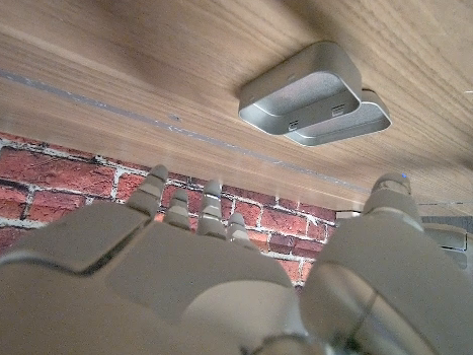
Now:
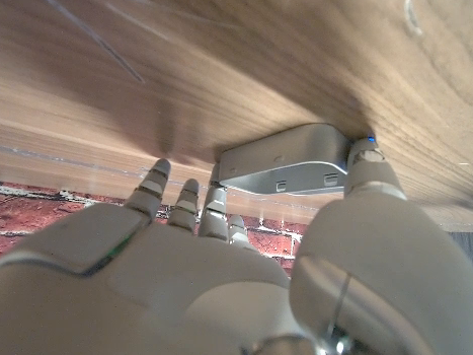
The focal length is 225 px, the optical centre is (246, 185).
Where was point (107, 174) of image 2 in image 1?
[140, 128]
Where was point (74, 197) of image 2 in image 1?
[107, 162]
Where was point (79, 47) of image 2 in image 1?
out of view
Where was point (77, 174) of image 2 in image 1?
[115, 129]
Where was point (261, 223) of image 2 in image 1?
[277, 202]
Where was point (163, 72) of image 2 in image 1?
out of view
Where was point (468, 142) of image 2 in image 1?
[468, 56]
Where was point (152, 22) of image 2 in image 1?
out of view
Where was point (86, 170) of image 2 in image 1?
[123, 122]
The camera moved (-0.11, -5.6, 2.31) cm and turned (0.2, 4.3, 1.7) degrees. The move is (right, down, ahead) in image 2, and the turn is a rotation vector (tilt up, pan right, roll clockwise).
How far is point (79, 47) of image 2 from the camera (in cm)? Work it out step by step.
In image 1: out of view, so can't triangulate
Depth by eye ≈ 8.4 cm
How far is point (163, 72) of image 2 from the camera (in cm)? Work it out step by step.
In image 1: out of view, so can't triangulate
Depth by eye ≈ 9.4 cm
